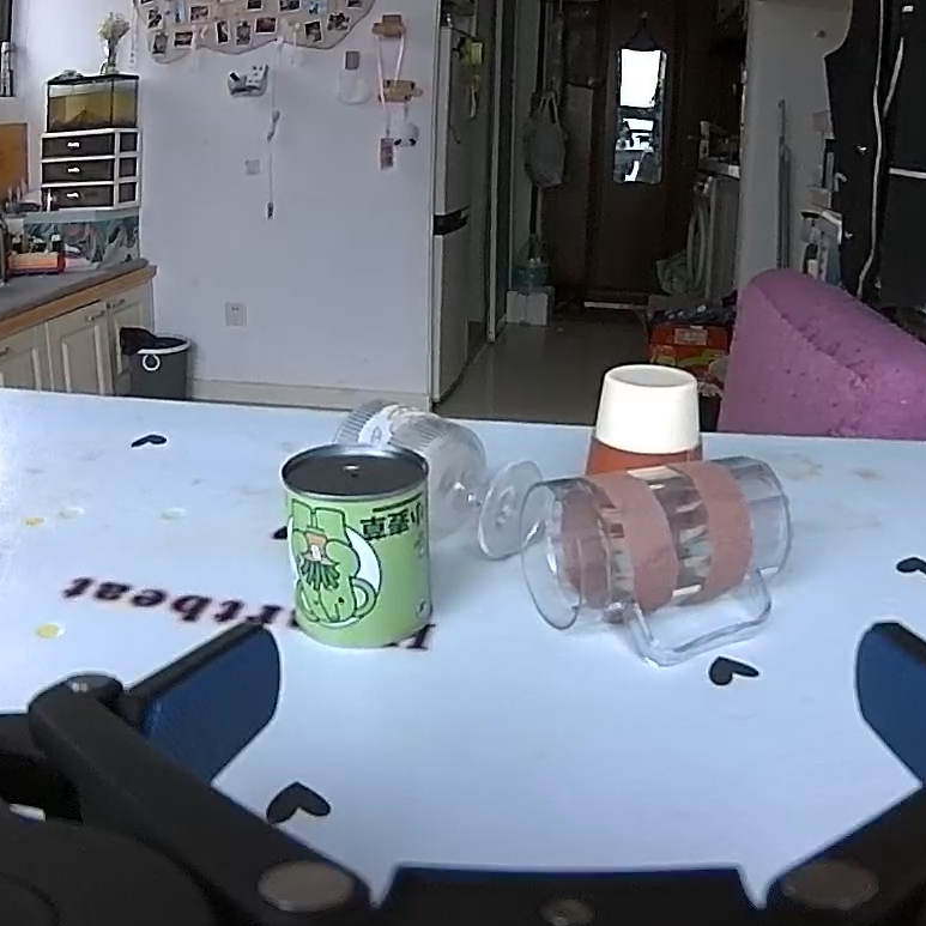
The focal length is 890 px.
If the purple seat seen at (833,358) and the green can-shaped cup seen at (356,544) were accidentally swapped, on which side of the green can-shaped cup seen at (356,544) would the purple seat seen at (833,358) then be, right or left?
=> left
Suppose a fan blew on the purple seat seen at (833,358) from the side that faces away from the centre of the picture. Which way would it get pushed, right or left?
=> left
